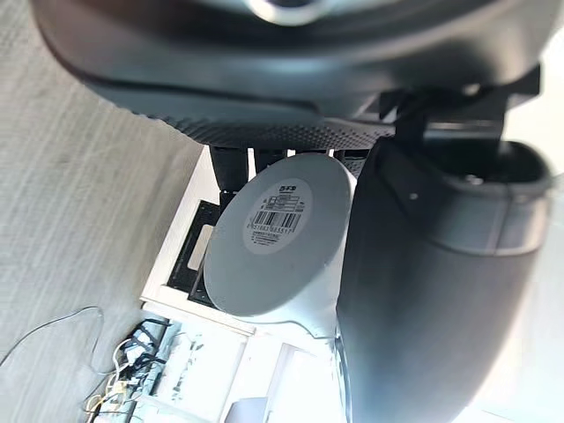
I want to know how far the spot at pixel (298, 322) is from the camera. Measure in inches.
3.3 in
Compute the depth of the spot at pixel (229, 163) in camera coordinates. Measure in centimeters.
13.3 cm
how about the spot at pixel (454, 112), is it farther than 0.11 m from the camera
nope
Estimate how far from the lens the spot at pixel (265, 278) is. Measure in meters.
0.090 m
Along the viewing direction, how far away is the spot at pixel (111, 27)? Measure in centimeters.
4.0 cm
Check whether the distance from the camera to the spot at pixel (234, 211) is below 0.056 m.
nope
